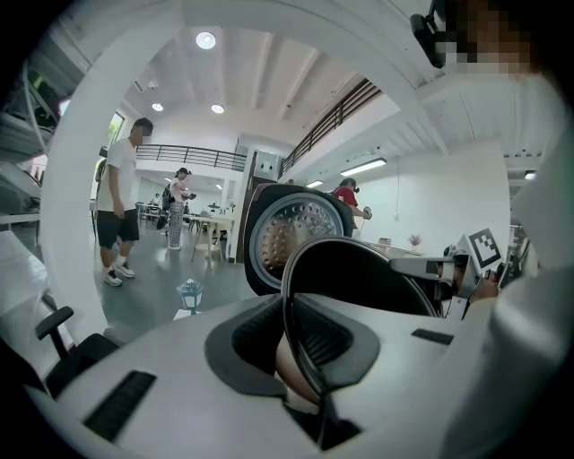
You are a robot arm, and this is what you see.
Operator: Pixel 198,278 vs pixel 341,134, which is nearer the lens? Reply in plain English.
Robot: Pixel 198,278 sits closer.
Operator: Taking pixel 299,211 as the reference, how far behind it is pixel 406,222 in depth? (Unit: cm) Reply in plain English.
Robot: About 166cm further away.
Operator: Say the depth of pixel 394,190. (Unit: cm) Reply in plain English.
Robot: 222cm, roughly.
Operator: Estimate, in the real 3D scene, the distance from pixel 394,190 to pixel 198,278. (Unit: cm) Reply in plain English.
Robot: Roughly 363cm in a straight line.
Operator: If I'm looking through this camera, how far away is pixel 272,116? (Unit: cm) Reply in plain English.
Robot: Pixel 272,116 sits about 497cm away.
Operator: Find the depth of pixel 209,116. (Unit: cm) Reply in plain English.
Robot: Approximately 412cm.
Operator: Between pixel 209,116 and pixel 406,222, how far is it? (Unit: cm) Reply in plain English.
Robot: Best guess: 728cm.
